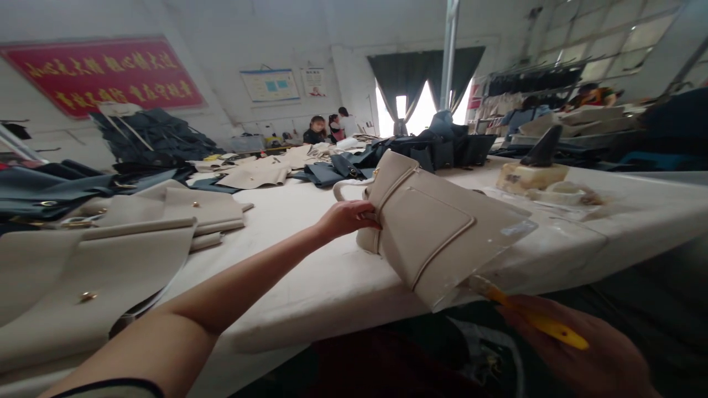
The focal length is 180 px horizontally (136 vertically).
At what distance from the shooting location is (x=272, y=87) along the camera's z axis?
5.15 metres

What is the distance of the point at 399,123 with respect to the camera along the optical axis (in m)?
6.77

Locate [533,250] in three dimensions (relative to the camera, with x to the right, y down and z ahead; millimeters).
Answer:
(340, 127, 340)

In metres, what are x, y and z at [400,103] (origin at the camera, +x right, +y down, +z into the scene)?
(1.584, -4.876, 6.590)

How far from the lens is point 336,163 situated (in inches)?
35.91

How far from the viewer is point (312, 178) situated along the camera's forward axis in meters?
0.94

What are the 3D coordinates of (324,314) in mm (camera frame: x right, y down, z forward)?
(-54, 247, 287)

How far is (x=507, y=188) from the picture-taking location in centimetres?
58.9

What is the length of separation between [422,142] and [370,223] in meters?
0.76

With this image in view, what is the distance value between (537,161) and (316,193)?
77.2 centimetres

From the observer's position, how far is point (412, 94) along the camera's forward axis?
6302 mm

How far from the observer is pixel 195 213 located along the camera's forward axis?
1.944 ft

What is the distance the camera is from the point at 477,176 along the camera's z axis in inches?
31.00

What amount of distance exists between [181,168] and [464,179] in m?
1.29

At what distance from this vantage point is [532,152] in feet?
1.70

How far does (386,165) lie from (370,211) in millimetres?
112
